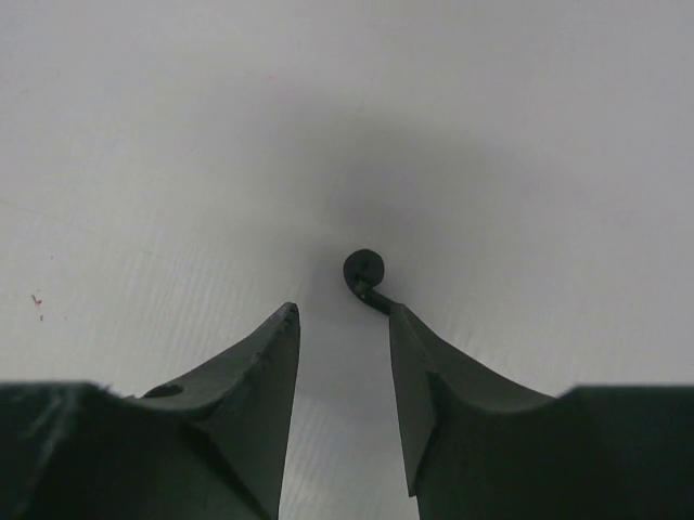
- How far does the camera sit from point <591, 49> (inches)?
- about 7 inches
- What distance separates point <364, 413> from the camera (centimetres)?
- about 17 centimetres
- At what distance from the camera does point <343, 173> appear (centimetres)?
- about 17 centimetres
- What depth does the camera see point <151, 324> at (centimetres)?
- about 17 centimetres
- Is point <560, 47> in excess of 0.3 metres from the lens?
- no
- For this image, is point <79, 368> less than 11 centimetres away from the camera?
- no
